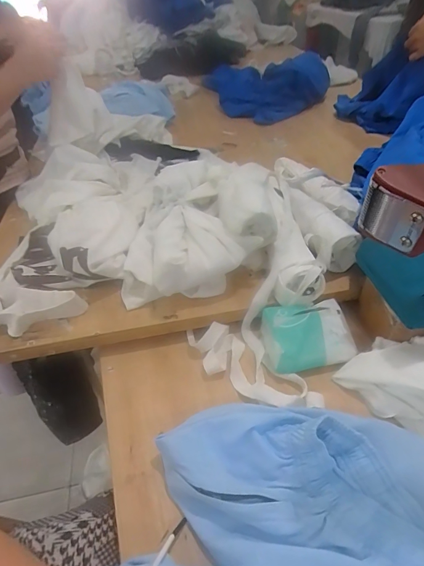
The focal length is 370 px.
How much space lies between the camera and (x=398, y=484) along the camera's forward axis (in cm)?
39.4

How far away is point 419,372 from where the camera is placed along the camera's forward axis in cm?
44.7

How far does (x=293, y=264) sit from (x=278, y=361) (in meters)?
0.15

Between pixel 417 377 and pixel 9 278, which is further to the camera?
pixel 9 278

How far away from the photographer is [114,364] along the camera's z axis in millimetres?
550

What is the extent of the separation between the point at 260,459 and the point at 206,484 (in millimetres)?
67

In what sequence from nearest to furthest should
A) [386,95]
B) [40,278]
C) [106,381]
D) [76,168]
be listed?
1. [106,381]
2. [40,278]
3. [76,168]
4. [386,95]

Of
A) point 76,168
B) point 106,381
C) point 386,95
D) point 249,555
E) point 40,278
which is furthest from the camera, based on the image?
point 386,95

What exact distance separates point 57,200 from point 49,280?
19.1cm

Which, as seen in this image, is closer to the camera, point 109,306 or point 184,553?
point 184,553

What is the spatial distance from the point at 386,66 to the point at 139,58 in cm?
128.4

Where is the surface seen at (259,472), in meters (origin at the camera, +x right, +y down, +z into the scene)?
(0.054, 0.214, 0.415)

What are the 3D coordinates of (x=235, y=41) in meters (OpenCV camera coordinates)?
(0.110, -1.124, 1.707)

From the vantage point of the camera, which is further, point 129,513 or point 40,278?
point 40,278

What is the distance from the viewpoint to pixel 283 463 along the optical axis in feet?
1.36

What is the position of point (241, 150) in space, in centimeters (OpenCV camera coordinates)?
(8.4, -37.1, 103.1)

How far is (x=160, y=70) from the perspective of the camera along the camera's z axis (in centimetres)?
212.8

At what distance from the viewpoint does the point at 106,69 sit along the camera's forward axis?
71.05 inches

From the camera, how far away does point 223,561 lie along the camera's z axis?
354 millimetres

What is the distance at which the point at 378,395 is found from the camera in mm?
470

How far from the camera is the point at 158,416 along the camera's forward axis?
49.1cm

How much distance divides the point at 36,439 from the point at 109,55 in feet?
5.45

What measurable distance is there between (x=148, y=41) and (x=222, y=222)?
1605 mm
